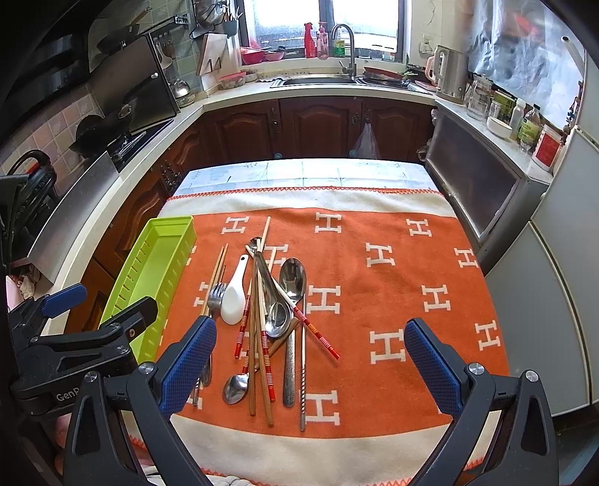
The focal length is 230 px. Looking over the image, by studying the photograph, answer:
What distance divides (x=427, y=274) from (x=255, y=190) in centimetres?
38.5

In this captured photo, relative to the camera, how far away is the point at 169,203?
48.7 centimetres

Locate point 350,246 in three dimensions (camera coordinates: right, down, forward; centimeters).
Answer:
(6.8, -1.7, 37.7)

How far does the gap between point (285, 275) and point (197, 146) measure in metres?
0.847

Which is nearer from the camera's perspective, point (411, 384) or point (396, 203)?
point (411, 384)

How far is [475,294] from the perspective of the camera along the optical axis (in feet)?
1.007

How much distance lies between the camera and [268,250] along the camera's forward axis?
38.0cm

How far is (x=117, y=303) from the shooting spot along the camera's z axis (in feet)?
0.952

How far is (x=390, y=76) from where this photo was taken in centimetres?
85.0

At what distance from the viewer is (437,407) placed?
0.698ft

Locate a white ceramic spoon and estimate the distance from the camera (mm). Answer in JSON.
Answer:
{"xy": [234, 295], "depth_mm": 313}

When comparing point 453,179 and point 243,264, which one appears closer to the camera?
point 243,264

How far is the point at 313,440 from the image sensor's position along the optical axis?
20.6 centimetres

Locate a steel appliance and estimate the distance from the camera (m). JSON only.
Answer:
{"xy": [483, 179], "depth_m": 0.611}

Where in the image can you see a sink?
[318, 80]

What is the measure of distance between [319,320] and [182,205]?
41.7 cm

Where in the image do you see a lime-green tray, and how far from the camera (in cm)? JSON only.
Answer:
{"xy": [149, 276], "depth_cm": 35.4}

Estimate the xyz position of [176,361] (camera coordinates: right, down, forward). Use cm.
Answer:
(-5.4, 4.2, 7.4)

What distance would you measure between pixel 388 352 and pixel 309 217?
0.265 m

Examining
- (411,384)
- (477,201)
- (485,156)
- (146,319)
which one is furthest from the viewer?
(477,201)

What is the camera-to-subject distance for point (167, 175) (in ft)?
2.076
